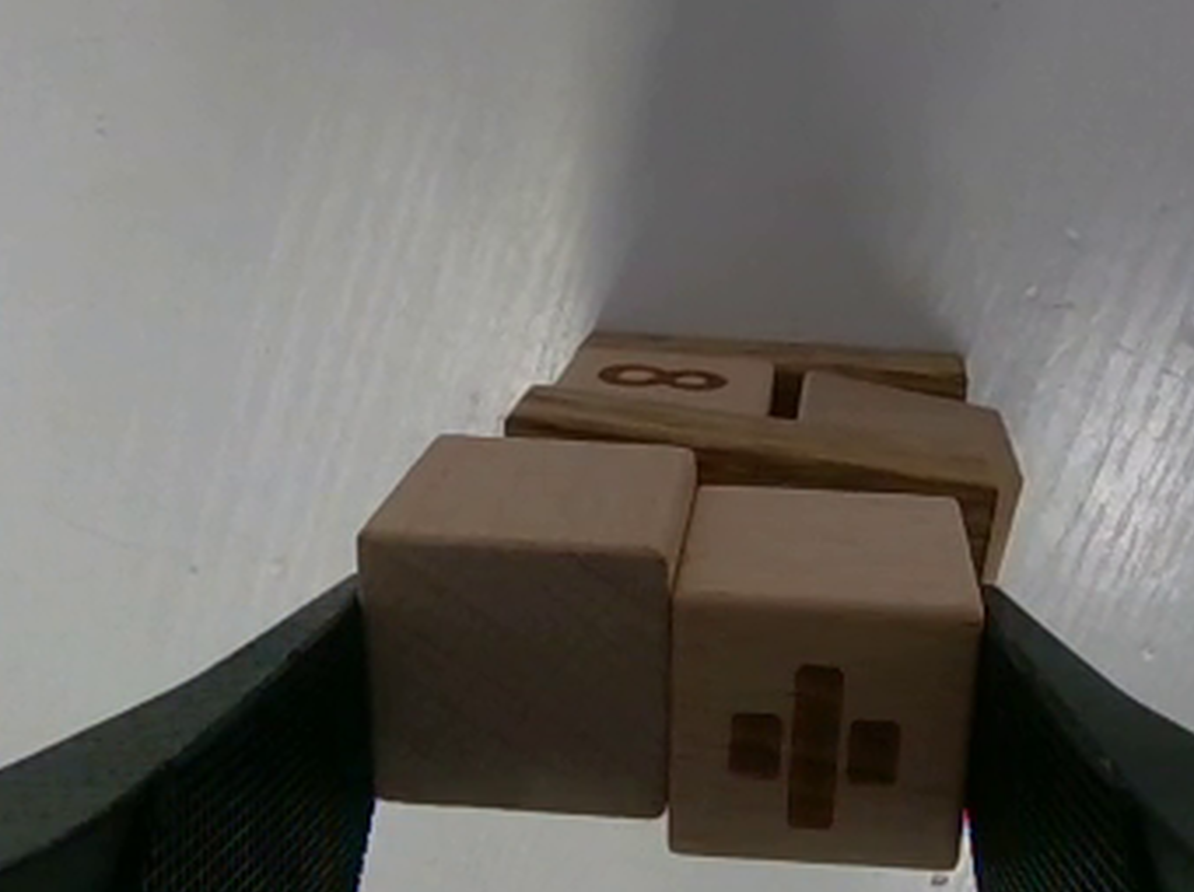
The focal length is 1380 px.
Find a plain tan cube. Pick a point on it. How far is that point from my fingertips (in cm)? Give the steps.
Where the fingertips would meet: pixel (672, 609), depth ≈ 14.9 cm
Plain tan cube: pixel (516, 561), depth ≈ 13.1 cm
Forward = object depth - fingertip depth = 13.1 - 14.9 = -1.8 cm
Right of the fingertips ≈ -1.4 cm
Down from the fingertips ≈ -0.7 cm
Total distance = √(forward² + right² + down²) = √((-1.8)² + (-1.4)² + (-0.7)²) = 2.4 cm
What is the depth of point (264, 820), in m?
0.11
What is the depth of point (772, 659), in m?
0.13
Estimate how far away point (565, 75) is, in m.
0.21
